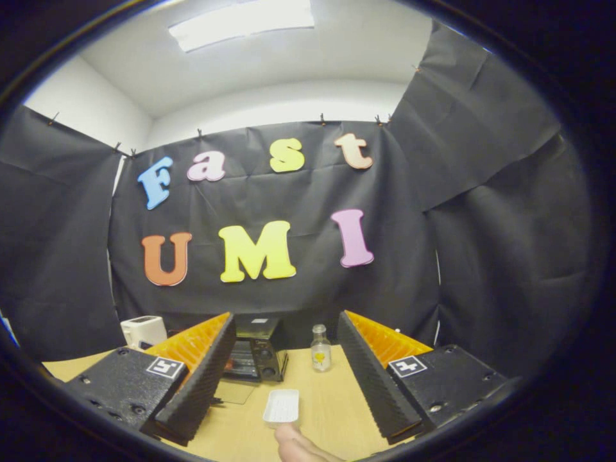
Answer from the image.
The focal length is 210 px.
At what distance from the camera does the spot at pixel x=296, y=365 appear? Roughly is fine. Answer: 58 cm from the camera.
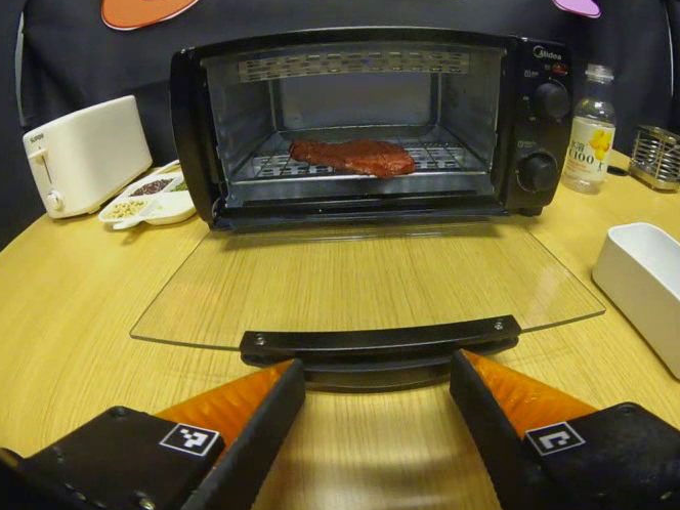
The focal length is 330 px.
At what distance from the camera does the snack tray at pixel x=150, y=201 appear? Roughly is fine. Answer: 35 cm from the camera.
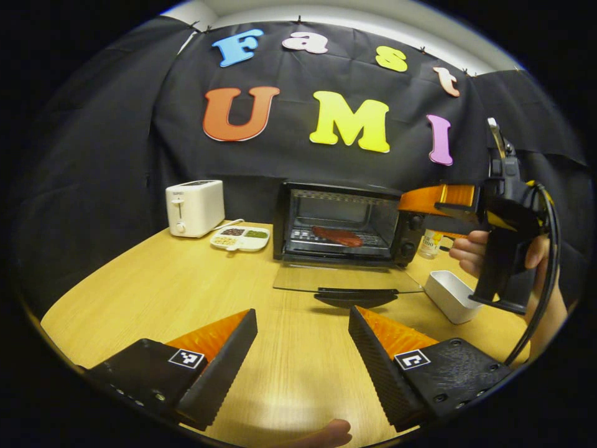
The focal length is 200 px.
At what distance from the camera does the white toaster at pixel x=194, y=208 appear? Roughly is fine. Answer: 46 cm from the camera.
